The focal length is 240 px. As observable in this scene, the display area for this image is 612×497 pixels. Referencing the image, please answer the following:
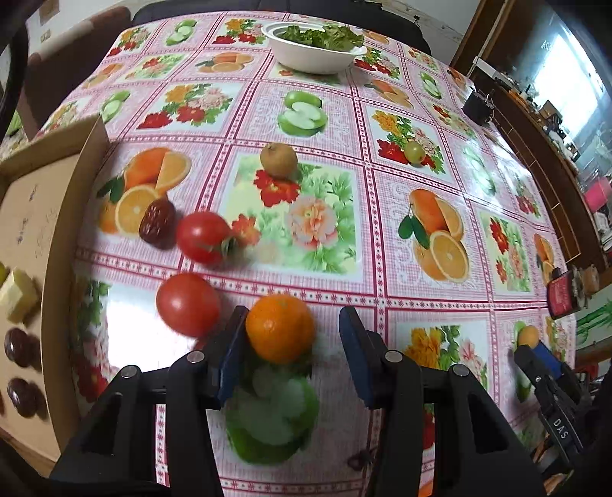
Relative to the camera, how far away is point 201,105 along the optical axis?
0.199 meters

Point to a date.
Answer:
(157, 226)

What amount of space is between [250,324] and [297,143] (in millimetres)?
155

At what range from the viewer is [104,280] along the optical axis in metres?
0.117

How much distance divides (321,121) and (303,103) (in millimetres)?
37

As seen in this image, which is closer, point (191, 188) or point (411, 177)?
point (191, 188)

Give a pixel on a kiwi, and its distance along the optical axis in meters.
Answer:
(279, 161), 0.155 meters

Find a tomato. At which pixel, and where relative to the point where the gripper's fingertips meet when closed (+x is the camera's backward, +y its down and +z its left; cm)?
(187, 303), offset (3.1, -1.0, 4.9)

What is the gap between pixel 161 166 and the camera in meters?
0.161

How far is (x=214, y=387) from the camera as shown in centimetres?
6.6

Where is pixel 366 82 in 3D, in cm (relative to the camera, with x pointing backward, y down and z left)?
(-27.5, -25.3, -10.7)

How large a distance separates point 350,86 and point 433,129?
12.6cm

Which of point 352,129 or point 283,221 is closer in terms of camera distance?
point 283,221

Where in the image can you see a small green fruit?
[414, 152]

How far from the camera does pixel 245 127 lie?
0.191m

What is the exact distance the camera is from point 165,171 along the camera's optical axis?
0.160m

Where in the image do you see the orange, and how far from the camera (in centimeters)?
(280,327), 9.9 centimeters

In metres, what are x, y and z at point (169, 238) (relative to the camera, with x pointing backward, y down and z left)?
(-0.137, -0.008, 0.081)

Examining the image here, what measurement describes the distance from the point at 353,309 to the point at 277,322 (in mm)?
39

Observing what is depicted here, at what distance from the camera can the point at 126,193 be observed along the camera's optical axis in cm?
14.6

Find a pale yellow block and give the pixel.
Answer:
(17, 294)

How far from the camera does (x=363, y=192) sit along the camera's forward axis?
0.178 metres

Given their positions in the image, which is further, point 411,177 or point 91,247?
point 411,177
